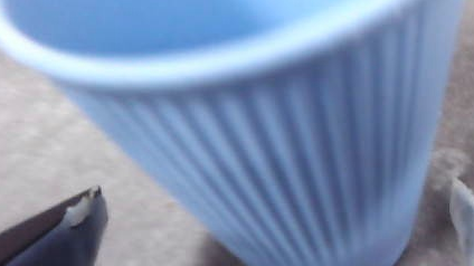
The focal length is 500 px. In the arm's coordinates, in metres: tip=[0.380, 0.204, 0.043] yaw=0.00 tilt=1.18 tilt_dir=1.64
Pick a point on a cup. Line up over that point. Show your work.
Cup: at (254, 72)
Spot straight below the gripper: (298, 254)
Gap right in the picture ≈ 0.009 m (as if seen from straight overhead; perspective puts the point's pixel left of the landing spot)
Gap up in the picture ≈ -0.033 m (as if seen from straight overhead; perspective puts the point's pixel above the landing spot)
Picture right, in the arm's axes = (cos(yaw), sin(yaw)) = (cos(0.00), sin(0.00)) = (1.000, 0.000)
Picture up, in the arm's axes = (-sin(yaw), cos(yaw)) = (0.000, 1.000)
Move = gap right · picture right + gap up · picture up = 0.009 · (1.000, 0.000) + (-0.033) · (0.000, 1.000) = (0.009, -0.033) m
New position = tip + move = (0.380, 0.204) + (0.009, -0.033) = (0.389, 0.171) m
Distance to move = √(0.009² + (-0.033)²) = 0.034 m
Lined up before moving (within 0.02 m)? 0.034 ≥ 0.02, so no
